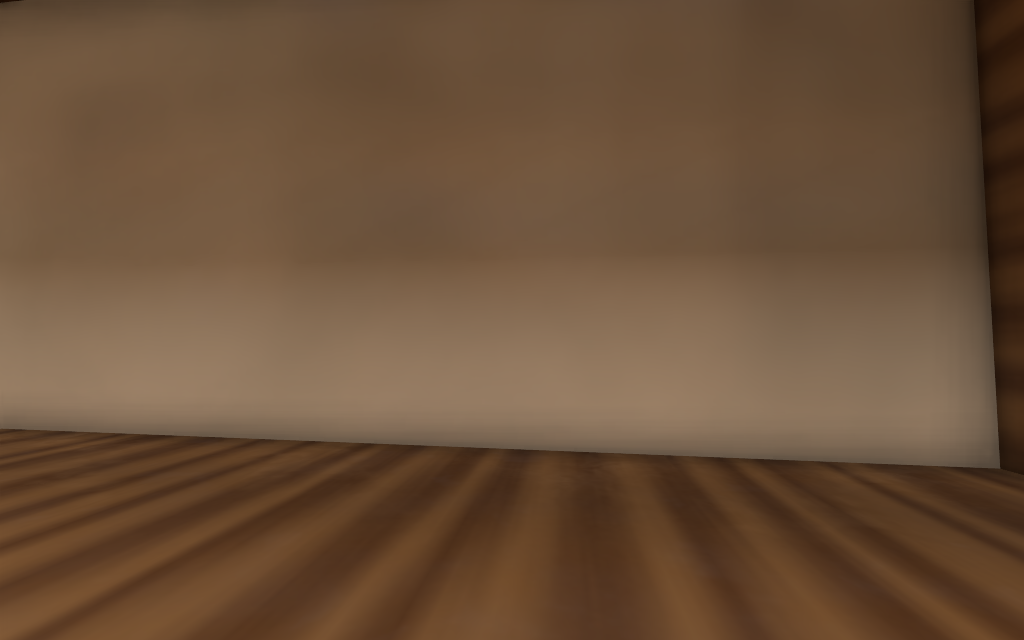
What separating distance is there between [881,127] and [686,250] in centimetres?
18.6

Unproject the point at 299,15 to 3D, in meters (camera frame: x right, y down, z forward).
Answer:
(-0.211, -0.302, 0.421)

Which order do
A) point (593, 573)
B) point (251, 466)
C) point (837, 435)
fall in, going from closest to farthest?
point (593, 573), point (251, 466), point (837, 435)

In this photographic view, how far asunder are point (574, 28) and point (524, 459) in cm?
38.3

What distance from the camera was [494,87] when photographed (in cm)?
39.3

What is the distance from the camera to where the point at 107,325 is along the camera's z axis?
0.426 meters

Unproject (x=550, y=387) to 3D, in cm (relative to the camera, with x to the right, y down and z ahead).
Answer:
(3.4, 5.9, 37.0)

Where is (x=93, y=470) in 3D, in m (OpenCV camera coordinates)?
(-0.293, 0.105, 0.297)

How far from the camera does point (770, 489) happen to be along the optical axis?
0.272 m

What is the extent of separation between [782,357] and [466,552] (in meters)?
0.301

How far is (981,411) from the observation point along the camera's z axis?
1.082 feet

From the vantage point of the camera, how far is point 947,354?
33.5 cm

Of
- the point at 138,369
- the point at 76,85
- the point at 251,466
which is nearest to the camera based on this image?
the point at 251,466

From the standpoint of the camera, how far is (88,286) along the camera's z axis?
0.431 m

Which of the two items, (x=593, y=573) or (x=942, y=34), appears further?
(x=942, y=34)

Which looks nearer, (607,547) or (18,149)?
(607,547)

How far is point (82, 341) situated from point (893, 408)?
0.744m

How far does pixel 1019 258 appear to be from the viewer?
313 mm

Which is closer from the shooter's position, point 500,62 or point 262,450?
point 262,450

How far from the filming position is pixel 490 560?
0.179 meters

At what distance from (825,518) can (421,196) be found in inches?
14.75

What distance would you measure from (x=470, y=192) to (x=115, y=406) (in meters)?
0.409

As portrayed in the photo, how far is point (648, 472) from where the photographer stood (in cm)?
30.6
